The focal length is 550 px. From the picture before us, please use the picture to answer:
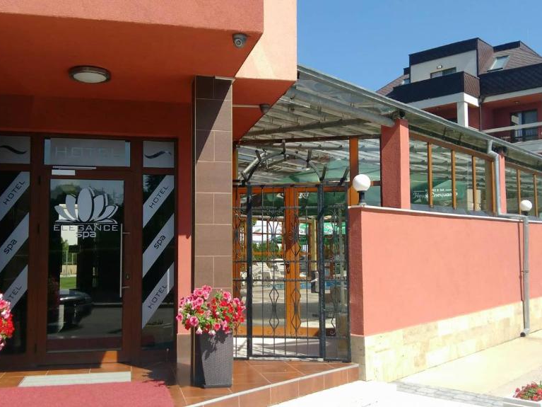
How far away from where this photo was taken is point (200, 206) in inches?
226

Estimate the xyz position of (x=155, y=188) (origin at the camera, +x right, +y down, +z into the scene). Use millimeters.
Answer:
(-1432, -183, 6755)

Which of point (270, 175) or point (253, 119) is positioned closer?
point (253, 119)

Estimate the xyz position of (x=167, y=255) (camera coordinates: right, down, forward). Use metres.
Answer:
(-1.28, 0.64, 6.72)

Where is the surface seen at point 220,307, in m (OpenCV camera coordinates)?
(-0.50, 1.02, 5.42)

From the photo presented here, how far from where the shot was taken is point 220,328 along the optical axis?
5.37m

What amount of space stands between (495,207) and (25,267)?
930cm

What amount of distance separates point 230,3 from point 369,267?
11.9ft

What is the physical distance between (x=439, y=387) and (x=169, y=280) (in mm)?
3542

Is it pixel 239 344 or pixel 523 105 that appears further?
pixel 523 105

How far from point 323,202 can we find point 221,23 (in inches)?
118

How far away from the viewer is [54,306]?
6.34 meters

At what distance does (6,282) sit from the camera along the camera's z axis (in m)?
6.17

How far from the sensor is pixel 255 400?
5340mm

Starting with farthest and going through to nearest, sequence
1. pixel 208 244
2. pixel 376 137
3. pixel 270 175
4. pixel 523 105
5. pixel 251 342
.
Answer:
pixel 523 105, pixel 270 175, pixel 376 137, pixel 251 342, pixel 208 244

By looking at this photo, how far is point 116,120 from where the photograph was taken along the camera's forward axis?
6.53 m

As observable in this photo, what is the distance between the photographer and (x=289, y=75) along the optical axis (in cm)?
620

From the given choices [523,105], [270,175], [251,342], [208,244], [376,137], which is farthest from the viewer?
[523,105]

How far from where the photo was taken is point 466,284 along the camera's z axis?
30.0ft

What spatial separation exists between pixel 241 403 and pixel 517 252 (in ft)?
26.6

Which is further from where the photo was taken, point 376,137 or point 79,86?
point 376,137

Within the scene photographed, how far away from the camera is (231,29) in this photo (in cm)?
470

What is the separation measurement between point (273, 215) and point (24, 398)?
3.61 meters
